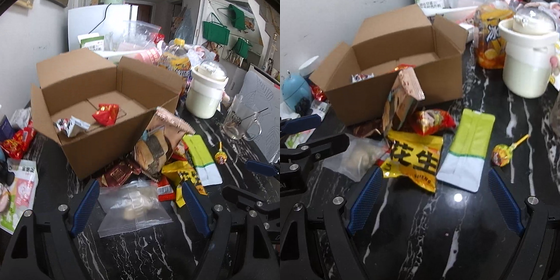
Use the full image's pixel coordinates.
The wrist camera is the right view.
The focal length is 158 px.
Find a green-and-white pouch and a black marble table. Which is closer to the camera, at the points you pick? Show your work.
Green-and-white pouch: pixel (467, 149), depth ≈ 20.3 cm
Black marble table: pixel (459, 231), depth ≈ 14.4 cm
Comparison: 14.4 < 20.3
Answer: black marble table
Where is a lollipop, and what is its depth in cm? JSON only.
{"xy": [503, 154], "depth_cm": 17.6}
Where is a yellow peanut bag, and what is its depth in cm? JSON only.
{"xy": [413, 159], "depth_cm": 17.8}
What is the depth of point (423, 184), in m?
0.178
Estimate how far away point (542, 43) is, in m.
0.167
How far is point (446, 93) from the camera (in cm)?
26.9
